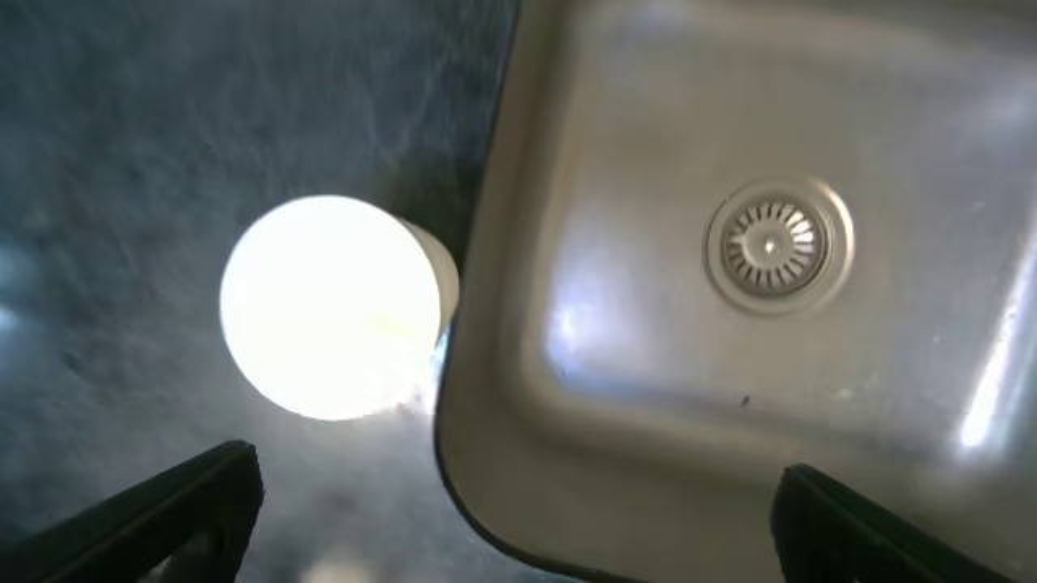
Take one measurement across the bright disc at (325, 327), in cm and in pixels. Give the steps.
Actual size ≈ 7.1 cm
Edges: (293, 412), (372, 206)
Size in pixels = sqrt((372 - 293)^2 + (412 - 206)^2) = 221 px
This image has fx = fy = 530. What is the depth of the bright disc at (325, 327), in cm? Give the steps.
Distance = focal length * actual size / size in pixels = 530 * 7.1 / 221 = 17.0 cm
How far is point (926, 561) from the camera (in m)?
0.065
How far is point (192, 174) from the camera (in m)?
0.255
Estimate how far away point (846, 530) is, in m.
0.076
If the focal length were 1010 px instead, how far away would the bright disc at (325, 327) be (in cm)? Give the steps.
Distance = focal length * actual size / size in pixels = 1010 * 7.1 / 221 = 32.4 cm
